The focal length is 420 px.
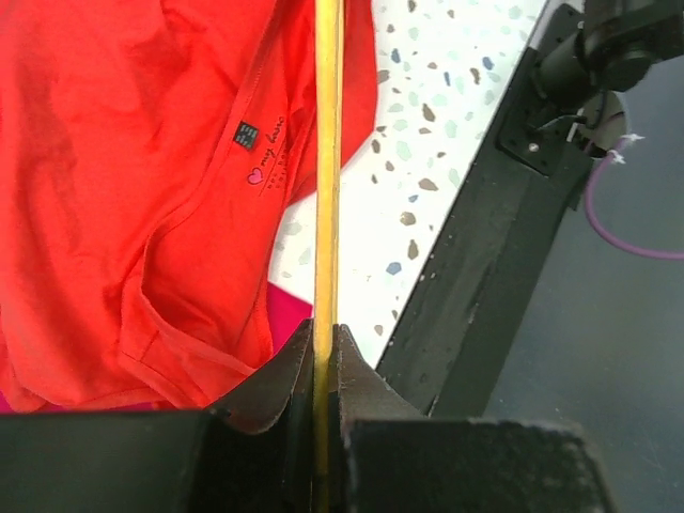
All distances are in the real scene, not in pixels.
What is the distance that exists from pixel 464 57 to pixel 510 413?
0.362m

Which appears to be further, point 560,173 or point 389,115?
point 560,173

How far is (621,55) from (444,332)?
0.894ft

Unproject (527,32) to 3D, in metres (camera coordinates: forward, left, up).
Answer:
(0.458, -0.198, 0.253)

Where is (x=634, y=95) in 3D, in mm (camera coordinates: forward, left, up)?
(477, -331, 190)

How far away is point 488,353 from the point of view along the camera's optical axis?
1.296 feet

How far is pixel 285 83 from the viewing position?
353 millimetres

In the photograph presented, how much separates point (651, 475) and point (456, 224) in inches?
12.80

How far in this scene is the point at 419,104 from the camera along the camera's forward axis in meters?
0.414

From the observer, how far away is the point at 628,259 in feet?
1.466

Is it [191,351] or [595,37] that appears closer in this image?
[191,351]

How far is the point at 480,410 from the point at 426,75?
0.332 meters

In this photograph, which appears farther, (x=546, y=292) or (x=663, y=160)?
(x=663, y=160)

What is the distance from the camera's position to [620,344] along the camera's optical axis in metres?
0.432

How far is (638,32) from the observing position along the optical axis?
315mm

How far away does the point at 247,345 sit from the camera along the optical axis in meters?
0.327

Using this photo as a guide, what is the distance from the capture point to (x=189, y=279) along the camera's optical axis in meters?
0.317
